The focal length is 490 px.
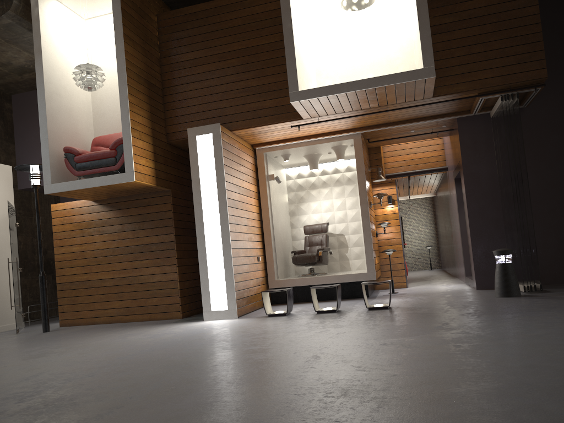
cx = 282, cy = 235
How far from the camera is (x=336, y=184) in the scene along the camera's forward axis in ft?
35.0

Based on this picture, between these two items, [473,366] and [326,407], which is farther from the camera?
[473,366]

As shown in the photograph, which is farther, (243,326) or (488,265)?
(488,265)

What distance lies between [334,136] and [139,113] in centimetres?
343

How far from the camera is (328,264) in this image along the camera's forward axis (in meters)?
10.7

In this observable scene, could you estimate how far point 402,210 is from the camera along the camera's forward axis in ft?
59.0

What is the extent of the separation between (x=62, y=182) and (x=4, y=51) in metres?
3.22

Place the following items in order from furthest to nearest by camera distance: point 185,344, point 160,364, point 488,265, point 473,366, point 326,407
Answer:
point 488,265 → point 185,344 → point 160,364 → point 473,366 → point 326,407

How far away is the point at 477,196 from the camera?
850 cm

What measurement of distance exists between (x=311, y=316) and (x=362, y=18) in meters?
5.24

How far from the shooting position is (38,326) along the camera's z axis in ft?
31.0

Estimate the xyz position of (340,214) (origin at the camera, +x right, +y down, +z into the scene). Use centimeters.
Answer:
(127, -47, 1063)

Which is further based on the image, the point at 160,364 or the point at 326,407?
the point at 160,364

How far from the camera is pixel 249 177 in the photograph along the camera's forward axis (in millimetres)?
8909

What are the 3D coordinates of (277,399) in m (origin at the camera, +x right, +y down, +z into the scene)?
(-0.03, 0.98, 2.94)

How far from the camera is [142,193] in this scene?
8.52 metres

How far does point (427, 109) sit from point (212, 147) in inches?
141

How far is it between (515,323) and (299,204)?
21.6ft

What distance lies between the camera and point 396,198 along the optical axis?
10391 mm

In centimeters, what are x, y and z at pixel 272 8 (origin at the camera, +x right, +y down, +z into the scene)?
(-16, -375, 805)

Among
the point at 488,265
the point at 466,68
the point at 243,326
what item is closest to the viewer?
the point at 243,326

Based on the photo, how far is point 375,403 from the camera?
268 cm

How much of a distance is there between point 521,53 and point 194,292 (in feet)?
21.4
